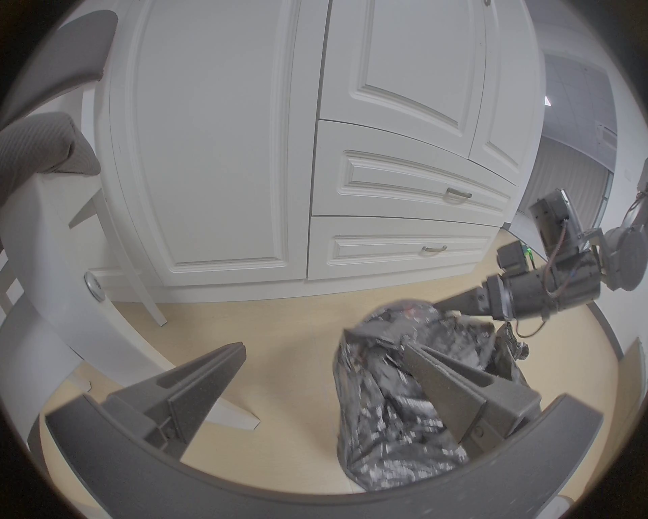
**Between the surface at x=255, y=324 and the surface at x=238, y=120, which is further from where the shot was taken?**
the surface at x=255, y=324

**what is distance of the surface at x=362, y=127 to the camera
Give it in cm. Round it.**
I'd estimate 26 cm.

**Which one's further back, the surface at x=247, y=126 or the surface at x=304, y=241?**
the surface at x=304, y=241

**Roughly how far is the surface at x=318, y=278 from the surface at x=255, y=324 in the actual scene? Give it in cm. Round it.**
roughly 21 cm

